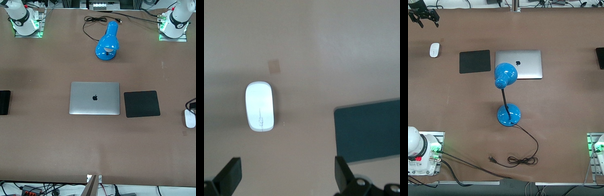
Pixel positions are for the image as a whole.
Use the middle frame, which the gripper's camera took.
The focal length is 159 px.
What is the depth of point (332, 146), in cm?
40.7
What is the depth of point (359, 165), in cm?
42.8
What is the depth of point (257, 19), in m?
0.320
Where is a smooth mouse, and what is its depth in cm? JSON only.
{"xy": [259, 105], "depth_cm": 35.7}
